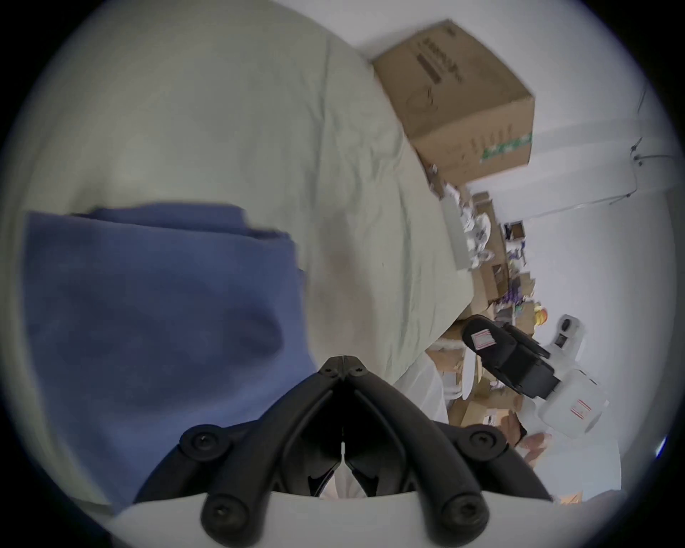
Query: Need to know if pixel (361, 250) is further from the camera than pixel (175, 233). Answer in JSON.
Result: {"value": true}
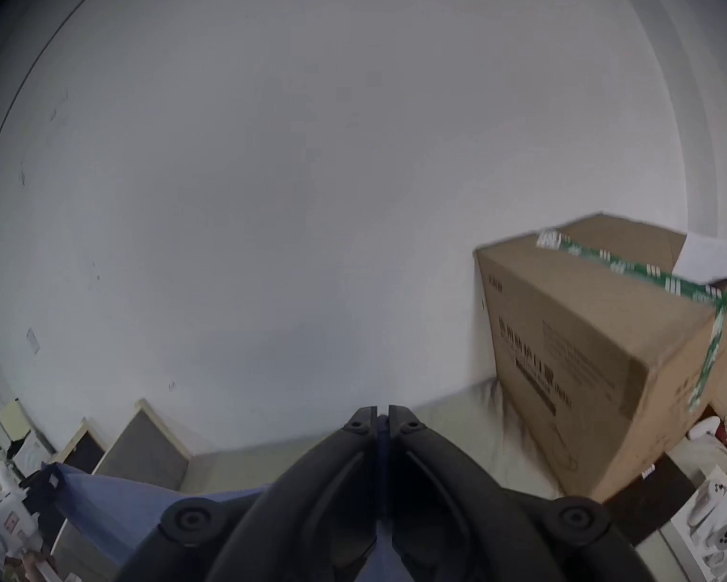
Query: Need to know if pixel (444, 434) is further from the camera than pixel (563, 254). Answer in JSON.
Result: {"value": true}
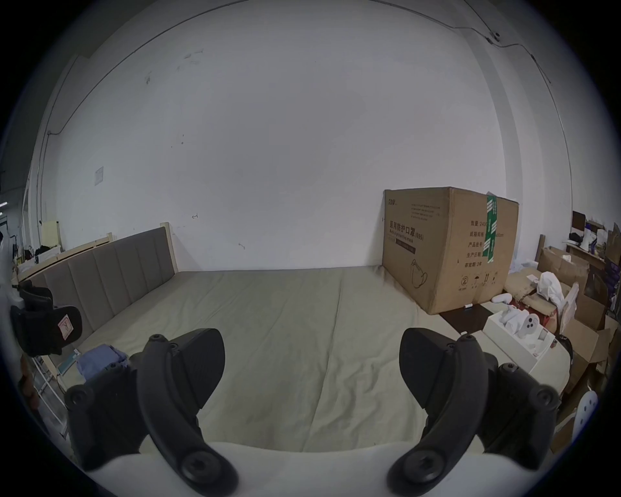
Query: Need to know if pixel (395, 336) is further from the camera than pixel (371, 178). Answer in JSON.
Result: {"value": false}
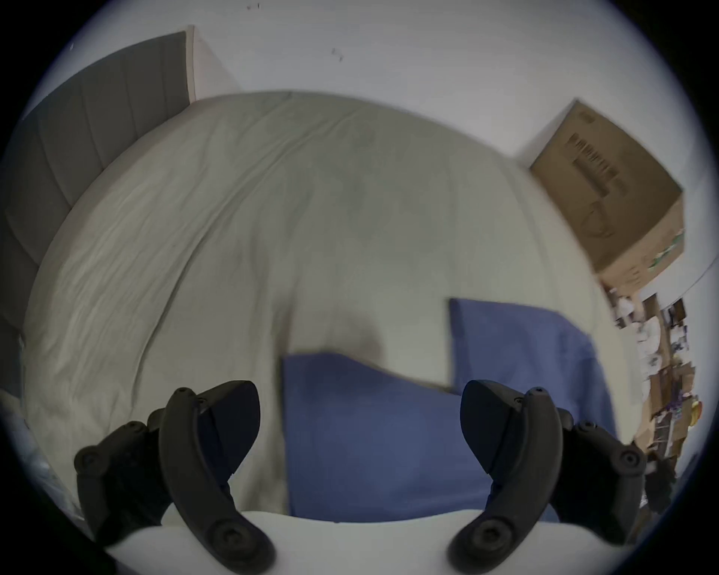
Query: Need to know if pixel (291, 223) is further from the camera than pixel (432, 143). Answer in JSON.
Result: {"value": false}
